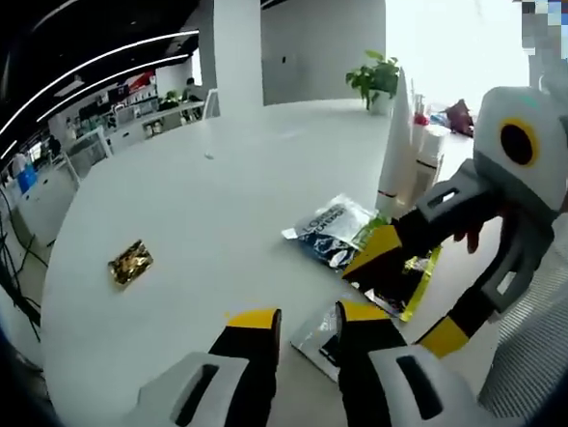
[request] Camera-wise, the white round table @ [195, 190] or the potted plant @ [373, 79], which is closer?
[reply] the white round table
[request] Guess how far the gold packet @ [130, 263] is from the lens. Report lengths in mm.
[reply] approx. 198 millimetres
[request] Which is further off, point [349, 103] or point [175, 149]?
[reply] point [349, 103]
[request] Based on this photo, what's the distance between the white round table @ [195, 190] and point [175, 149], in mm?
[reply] approx. 312 millimetres
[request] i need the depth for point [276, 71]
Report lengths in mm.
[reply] approx. 2847 millimetres
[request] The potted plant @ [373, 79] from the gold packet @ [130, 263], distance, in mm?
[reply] approx. 1098 millimetres
